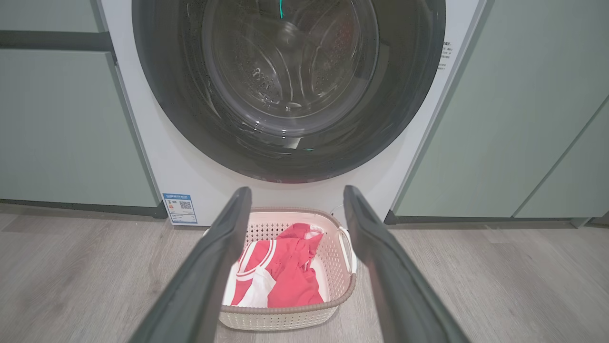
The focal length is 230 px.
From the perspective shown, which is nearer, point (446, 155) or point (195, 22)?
point (195, 22)

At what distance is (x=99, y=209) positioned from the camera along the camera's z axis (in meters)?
0.669

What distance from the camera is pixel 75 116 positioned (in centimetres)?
47.2

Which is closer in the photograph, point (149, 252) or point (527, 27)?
point (527, 27)

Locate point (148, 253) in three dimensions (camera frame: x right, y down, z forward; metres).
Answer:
(-0.430, 0.200, 0.631)

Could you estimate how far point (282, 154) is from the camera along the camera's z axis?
50.3 centimetres

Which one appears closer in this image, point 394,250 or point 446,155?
point 394,250

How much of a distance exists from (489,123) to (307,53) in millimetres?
452

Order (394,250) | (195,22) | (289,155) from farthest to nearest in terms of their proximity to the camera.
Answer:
(289,155) > (195,22) > (394,250)

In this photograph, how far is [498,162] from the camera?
0.616 metres

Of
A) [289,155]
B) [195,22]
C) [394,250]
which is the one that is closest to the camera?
[394,250]

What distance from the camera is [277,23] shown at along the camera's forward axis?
0.414 meters

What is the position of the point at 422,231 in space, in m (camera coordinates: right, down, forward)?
(0.411, 0.175, 0.809)

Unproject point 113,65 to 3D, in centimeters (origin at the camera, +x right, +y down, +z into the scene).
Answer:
(-35.8, -21.7, 42.2)

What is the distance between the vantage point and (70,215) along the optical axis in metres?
0.708

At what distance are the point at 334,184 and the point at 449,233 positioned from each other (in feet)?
1.674

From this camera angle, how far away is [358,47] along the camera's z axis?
0.430m

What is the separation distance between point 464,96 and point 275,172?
1.440 ft

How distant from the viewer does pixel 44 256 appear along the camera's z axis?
0.587 metres

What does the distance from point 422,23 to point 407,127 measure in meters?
0.204

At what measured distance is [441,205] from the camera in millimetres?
701

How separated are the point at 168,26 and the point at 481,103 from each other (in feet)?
2.061

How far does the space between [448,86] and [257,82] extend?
1.309 ft
